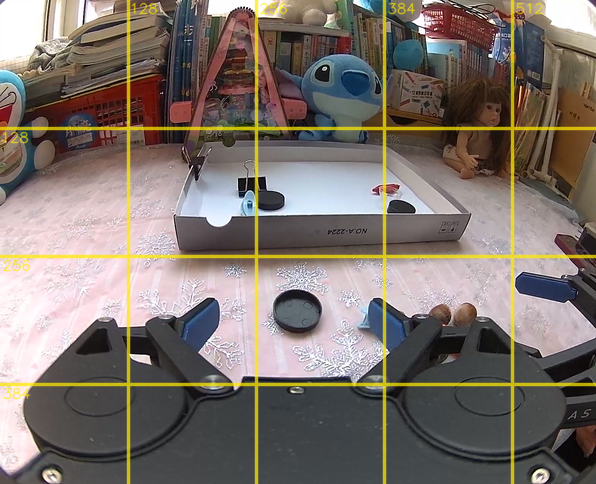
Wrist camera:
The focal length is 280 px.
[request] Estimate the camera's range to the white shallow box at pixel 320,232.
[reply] 24.1 cm.
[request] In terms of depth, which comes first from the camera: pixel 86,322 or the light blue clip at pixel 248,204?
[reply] Pixel 86,322.
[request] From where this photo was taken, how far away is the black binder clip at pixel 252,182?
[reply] 31.9 cm.
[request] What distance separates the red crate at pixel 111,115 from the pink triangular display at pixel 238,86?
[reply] 26.4 cm.
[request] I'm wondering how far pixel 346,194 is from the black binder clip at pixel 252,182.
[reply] 11.7 cm.
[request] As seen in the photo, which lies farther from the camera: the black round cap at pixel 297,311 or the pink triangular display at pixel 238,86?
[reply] The pink triangular display.
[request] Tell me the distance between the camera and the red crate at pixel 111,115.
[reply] 40.7 cm.
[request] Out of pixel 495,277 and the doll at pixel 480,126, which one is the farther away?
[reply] The doll at pixel 480,126.
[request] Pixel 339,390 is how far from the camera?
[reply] 5.8 cm.
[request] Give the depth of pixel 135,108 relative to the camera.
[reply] 41.6 cm.
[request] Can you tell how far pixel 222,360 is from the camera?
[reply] 15.3 cm.
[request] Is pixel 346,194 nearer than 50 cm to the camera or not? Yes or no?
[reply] Yes.
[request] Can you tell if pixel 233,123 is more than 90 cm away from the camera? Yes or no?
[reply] No.
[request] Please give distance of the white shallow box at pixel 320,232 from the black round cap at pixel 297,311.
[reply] 7.8 cm.
